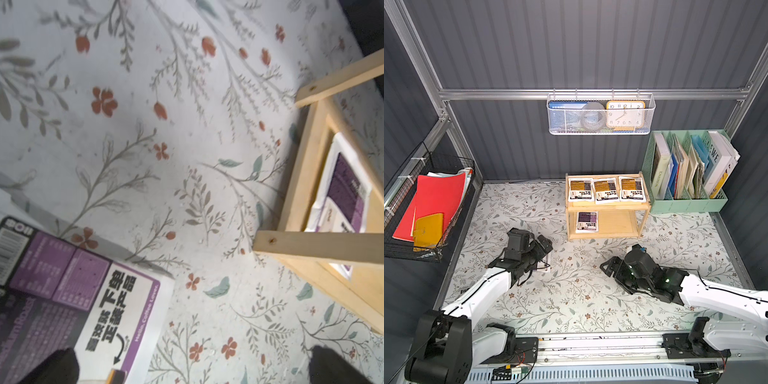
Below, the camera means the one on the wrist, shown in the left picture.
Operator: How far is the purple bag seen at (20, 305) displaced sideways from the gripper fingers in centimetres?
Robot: Approximately 7.7 centimetres to the left.
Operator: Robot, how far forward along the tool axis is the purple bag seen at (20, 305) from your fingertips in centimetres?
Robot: I'd say 2.2 centimetres.
